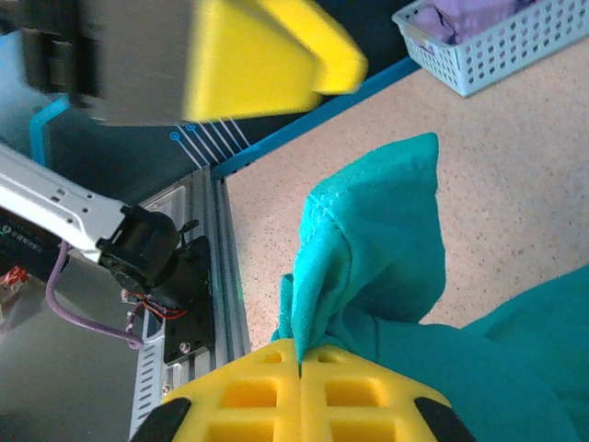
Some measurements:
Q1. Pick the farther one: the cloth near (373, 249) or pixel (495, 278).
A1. Pixel (495, 278).

